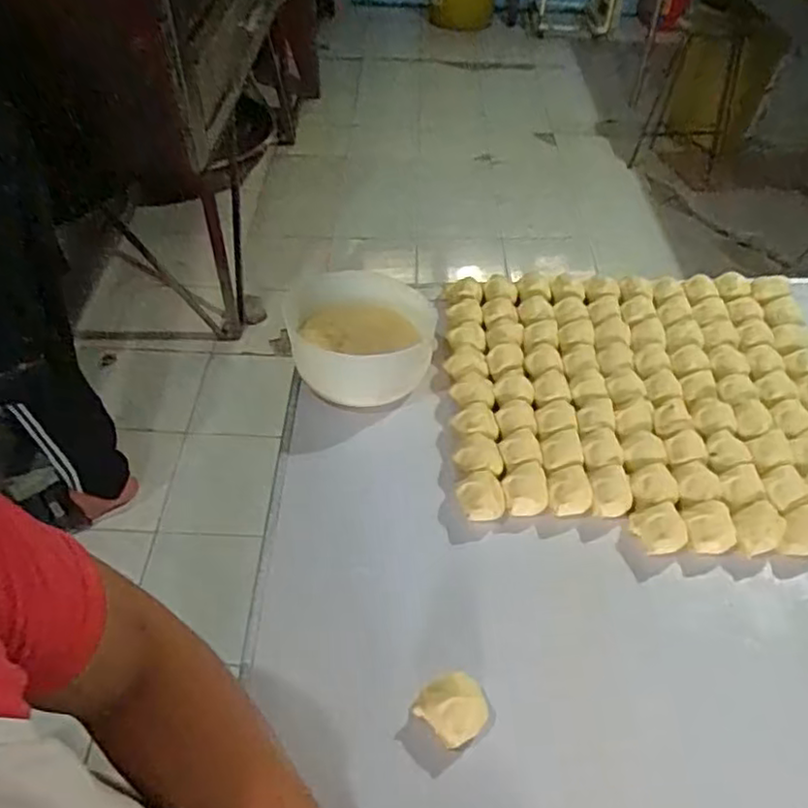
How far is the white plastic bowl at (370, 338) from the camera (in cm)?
79.9
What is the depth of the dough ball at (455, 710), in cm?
55.5
